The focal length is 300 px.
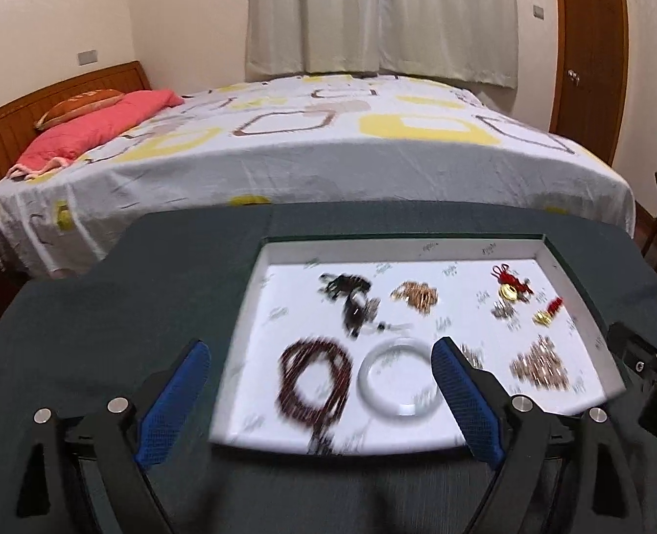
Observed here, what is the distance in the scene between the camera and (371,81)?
1.28m

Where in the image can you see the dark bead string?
(316, 376)

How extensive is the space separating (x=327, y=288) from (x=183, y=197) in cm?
38.0

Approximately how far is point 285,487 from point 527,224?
46.2 centimetres

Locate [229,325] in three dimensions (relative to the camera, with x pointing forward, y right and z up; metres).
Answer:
(0.265, -0.091, -0.054)

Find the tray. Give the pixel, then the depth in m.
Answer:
[280,296], 0.290 m

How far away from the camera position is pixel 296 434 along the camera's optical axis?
186 mm

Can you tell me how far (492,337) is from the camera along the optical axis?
0.24 metres

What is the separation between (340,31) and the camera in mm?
1316

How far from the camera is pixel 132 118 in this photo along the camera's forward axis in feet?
3.21

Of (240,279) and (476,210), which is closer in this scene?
(240,279)

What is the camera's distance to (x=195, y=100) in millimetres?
1285

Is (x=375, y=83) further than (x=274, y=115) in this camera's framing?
Yes

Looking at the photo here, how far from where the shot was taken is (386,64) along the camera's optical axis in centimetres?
144.5

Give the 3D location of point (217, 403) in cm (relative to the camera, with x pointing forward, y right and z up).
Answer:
(17.9, -7.4, -9.2)

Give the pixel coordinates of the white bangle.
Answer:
(400,381)

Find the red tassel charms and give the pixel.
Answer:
[517,288]

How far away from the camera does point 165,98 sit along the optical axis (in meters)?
1.18

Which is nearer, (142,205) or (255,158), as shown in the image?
(255,158)

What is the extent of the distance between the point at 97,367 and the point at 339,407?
0.770ft

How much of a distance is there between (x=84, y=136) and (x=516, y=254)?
1286 millimetres
